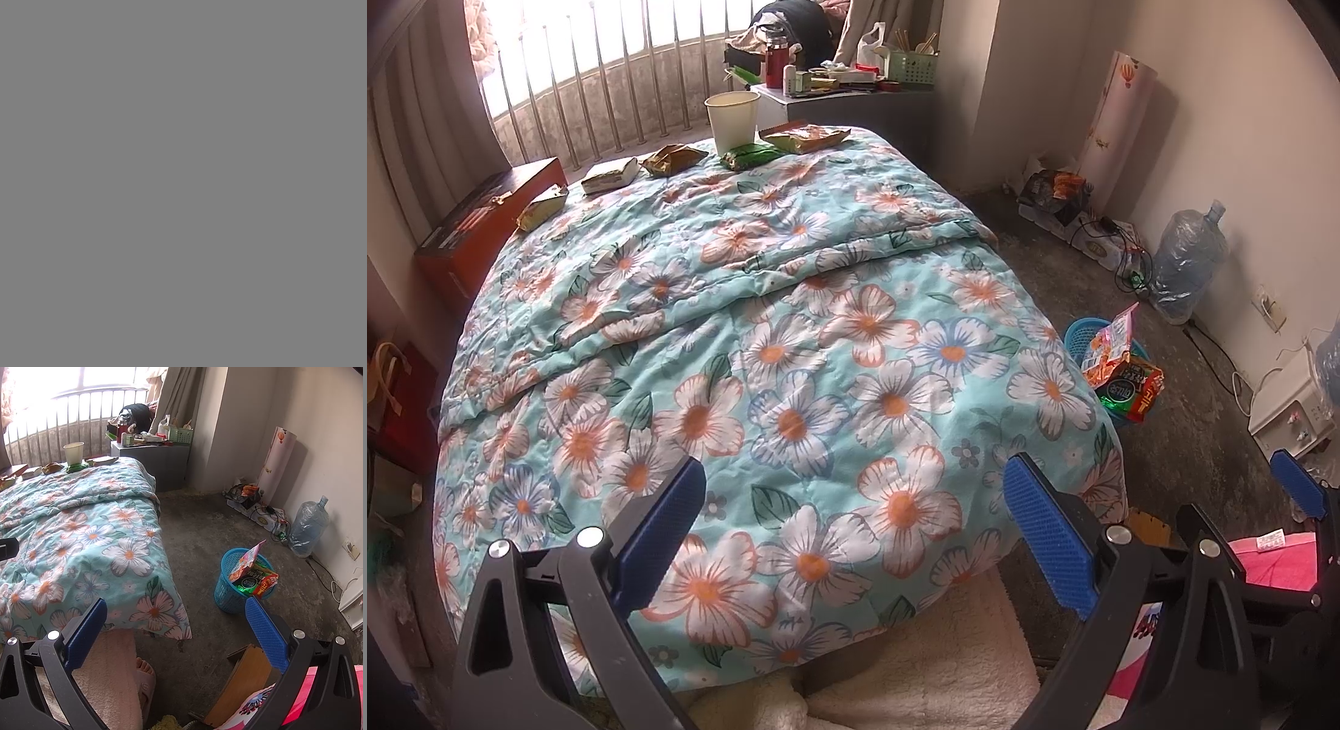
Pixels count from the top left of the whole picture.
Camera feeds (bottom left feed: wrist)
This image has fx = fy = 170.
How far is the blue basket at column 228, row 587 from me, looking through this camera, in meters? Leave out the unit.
0.619
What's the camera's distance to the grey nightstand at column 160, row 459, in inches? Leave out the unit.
46.6
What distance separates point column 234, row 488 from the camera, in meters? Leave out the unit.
1.304
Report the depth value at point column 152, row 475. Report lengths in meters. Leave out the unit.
1.251
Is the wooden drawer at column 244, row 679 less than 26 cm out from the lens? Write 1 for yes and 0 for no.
0
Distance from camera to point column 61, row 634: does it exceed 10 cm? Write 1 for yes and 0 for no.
0
